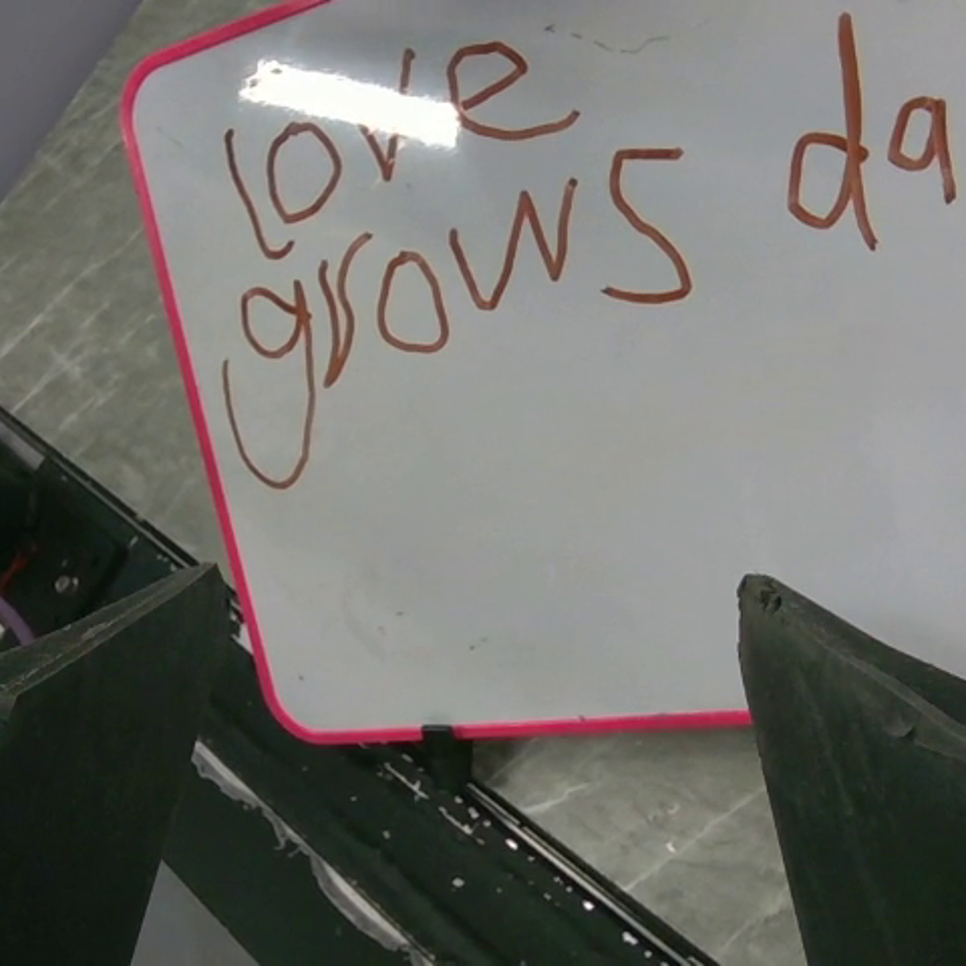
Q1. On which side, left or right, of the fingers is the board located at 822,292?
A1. Relative to my fingers, the board located at 822,292 is on my right.

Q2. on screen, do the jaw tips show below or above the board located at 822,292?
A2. In the picture, the jaw tips are below the board located at 822,292.

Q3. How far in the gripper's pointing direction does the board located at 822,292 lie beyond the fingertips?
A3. Along where the gripper points, the separation between its tips and the board located at 822,292 is 15.3 centimeters.

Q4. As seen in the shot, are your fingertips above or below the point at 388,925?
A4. The fingertips appear above the point at 388,925 in the shot.

